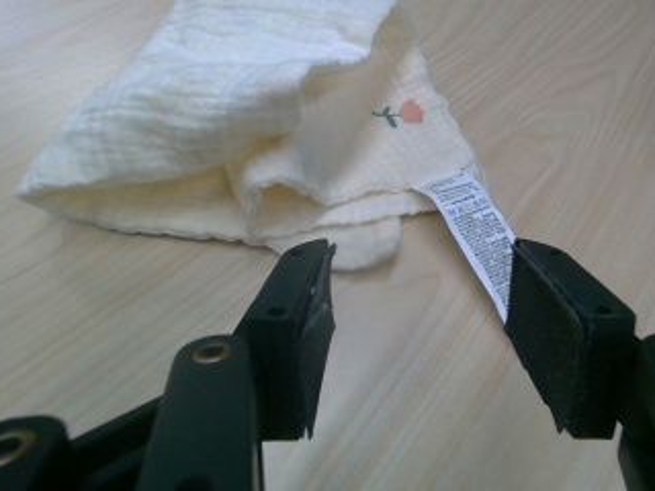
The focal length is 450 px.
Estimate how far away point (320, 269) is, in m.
0.095
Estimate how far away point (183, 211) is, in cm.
19.8
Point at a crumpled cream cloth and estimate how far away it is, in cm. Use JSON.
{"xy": [242, 131], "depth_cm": 16.6}
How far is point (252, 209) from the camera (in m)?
0.186
